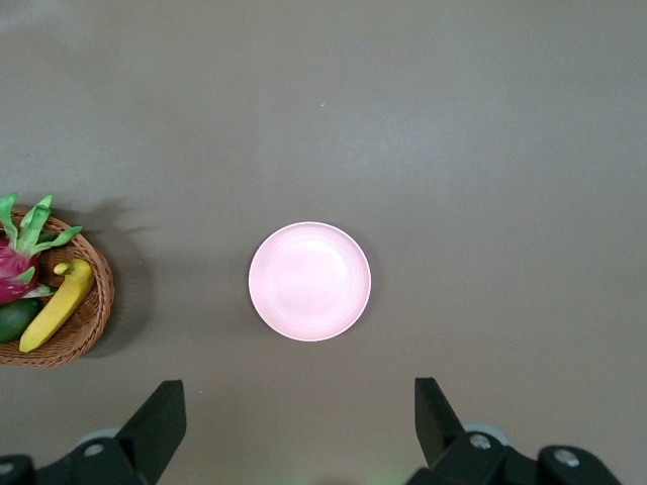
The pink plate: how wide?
Around 201 mm
